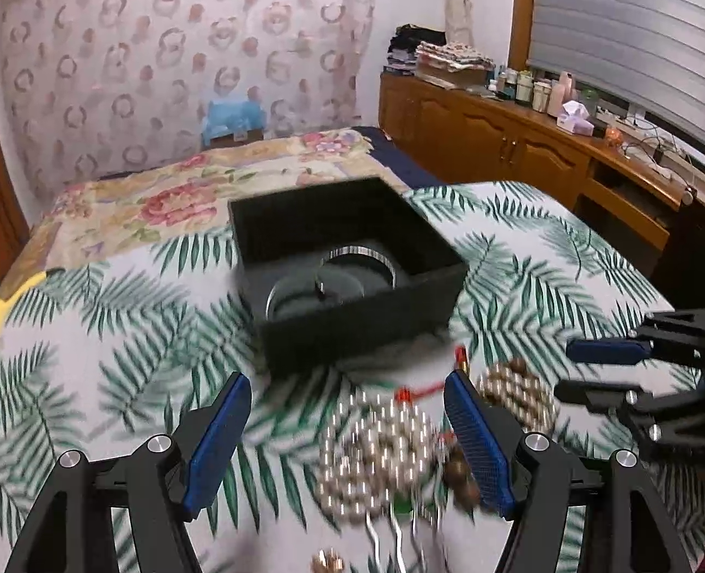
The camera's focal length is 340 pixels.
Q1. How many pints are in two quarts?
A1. Four pints

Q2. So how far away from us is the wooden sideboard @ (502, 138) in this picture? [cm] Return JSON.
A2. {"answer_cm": 128.1}

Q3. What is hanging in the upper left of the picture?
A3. A patterned curtain

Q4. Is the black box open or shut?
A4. The black box is open at the top.

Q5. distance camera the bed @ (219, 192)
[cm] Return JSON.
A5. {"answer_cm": 99.1}

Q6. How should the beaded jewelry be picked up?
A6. Gently, without snagging or pulling the strands

